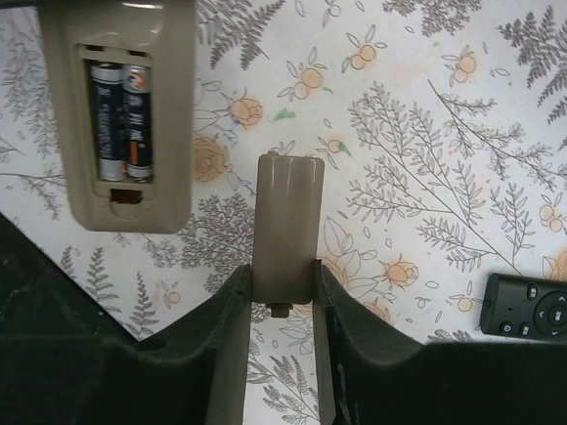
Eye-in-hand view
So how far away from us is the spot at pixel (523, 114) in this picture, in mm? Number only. 234
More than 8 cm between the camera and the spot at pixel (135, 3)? Yes
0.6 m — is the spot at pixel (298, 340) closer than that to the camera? Yes
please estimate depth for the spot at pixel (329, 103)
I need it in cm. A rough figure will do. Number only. 23
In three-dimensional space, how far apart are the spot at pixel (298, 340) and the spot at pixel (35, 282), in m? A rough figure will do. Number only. 0.18
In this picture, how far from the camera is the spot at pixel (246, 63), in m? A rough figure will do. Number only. 0.23
